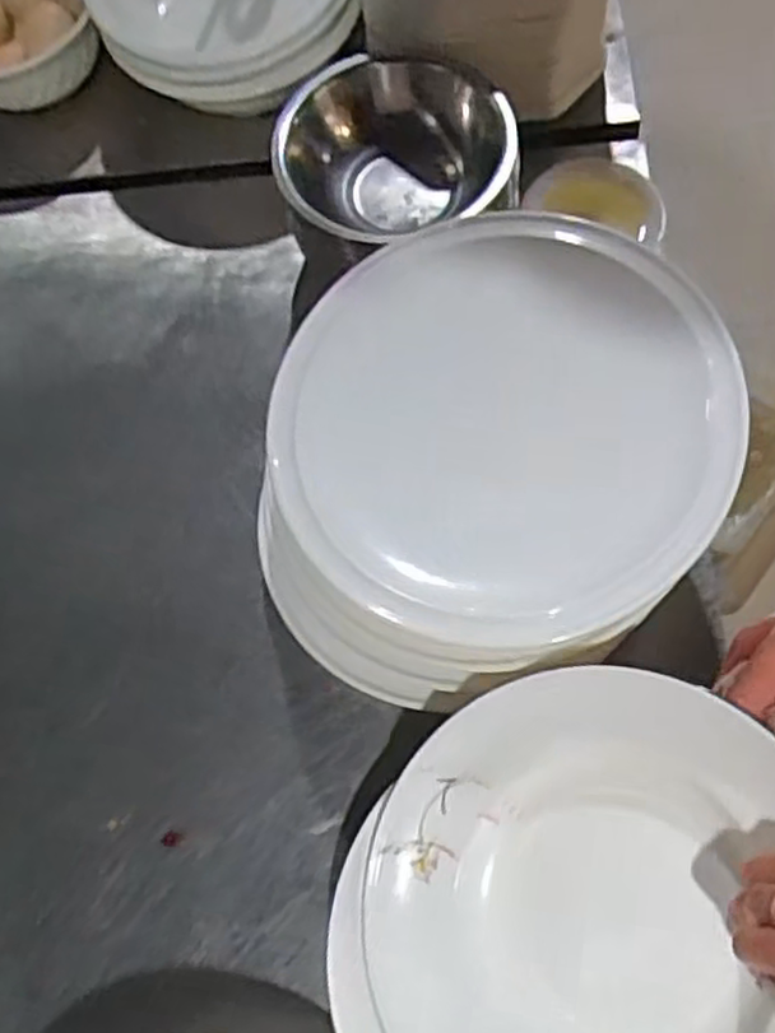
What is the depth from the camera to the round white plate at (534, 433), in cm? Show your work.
Edges: (265, 431), (747, 431)
Real span parallel to the image plane ≈ 30.6 cm
Span in the image = 747 - 265 = 482 px
Focal length ≈ 890 px
Depth = focal length · real span / span in the image = 890 · 30.6 / 482 = 56.5 cm
